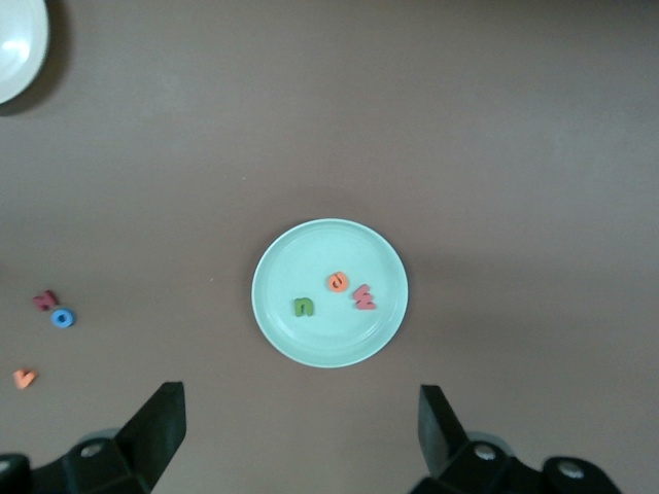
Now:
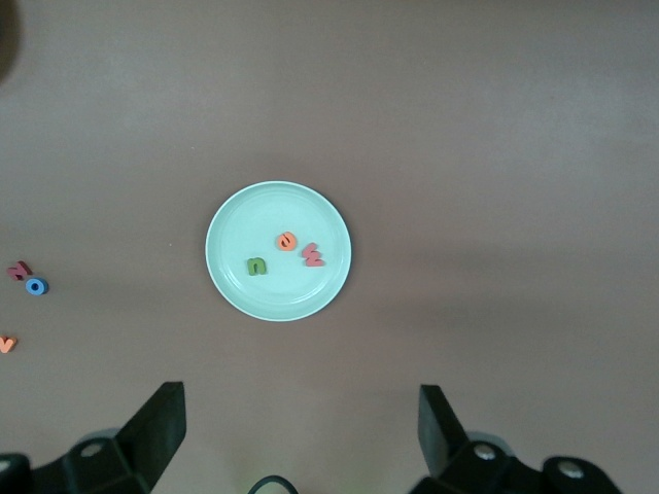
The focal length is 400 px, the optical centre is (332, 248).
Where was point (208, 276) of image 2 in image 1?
[252, 315]
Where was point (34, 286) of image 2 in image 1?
[61, 318]
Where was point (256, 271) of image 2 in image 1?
[303, 312]
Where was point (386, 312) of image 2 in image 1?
[438, 360]
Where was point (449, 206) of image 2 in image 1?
[512, 251]
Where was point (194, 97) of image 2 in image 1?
[249, 125]
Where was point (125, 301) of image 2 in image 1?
[157, 337]
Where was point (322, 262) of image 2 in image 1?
[374, 306]
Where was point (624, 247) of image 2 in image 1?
out of view
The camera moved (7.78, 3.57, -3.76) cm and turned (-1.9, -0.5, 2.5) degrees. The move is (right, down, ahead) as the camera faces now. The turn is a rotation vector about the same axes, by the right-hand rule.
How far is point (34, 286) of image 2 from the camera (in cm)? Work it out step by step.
In image 1: (61, 318)
Lens distortion: small
Without the rotation = (61, 318) rotated by (1.9, 0.5, -2.5) degrees = (71, 316)
Disparity in x = 71 - 34 = 37 px
Pixels from centre = 71 - 332 = -261 px
Depth = (focal length * move right - pixels from centre * move ahead) / disparity = (400 * 7.78 - (-261) * (-3.76)) / 37 = (3112 - 981.36) / 37 = 2130.64 / 37 = 57.6 cm
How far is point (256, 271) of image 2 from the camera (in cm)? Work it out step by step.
In image 1: (303, 312)
Lens distortion: small
Without the rotation = (303, 312) rotated by (1.9, 0.5, -2.5) degrees = (309, 300)
Disparity in x = 309 - 256 = 53 px
Pixels from centre = 309 - 332 = -23 px
Depth = (focal length * move right - pixels from centre * move ahead) / disparity = (400 * 7.78 - (-23) * (-3.76)) / 53 = (3112 - 86.48) / 53 = 3025.52 / 53 = 57.1 cm
